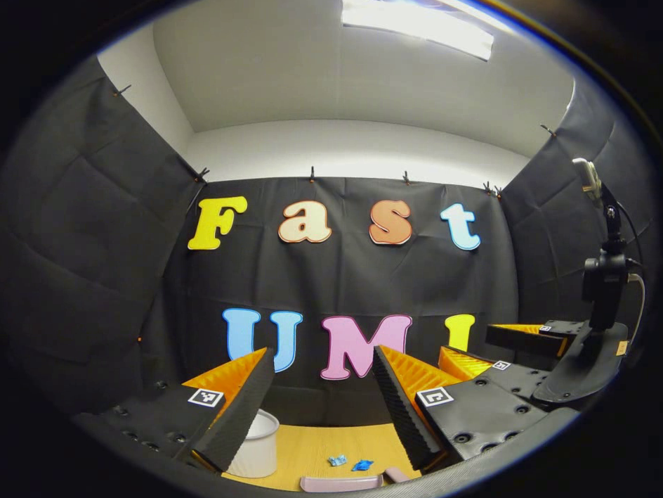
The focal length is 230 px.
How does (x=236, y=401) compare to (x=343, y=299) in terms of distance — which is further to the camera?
(x=343, y=299)

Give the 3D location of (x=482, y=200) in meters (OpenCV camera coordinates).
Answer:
(0.850, -0.308, 1.033)

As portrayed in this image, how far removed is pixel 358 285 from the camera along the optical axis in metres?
0.785

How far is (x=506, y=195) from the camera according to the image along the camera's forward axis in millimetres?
1021

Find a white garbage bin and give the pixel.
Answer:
(255,447)

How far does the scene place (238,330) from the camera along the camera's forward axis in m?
0.717

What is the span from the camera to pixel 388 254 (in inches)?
33.44

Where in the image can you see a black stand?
(603, 278)

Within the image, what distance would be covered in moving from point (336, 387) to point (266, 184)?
1.020m

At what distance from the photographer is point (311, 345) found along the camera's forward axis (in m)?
0.697

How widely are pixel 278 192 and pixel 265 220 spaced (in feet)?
0.588

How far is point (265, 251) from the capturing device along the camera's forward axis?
843 millimetres

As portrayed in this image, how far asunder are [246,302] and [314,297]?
0.253 metres

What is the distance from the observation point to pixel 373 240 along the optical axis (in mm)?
872

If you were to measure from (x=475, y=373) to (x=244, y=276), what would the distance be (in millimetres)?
831

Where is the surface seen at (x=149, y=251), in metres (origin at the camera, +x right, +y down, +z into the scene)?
(-0.714, 0.008, 0.671)

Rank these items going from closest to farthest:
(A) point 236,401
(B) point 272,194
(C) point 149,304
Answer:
(A) point 236,401, (C) point 149,304, (B) point 272,194

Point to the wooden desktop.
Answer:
(308, 447)

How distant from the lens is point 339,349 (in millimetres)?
688
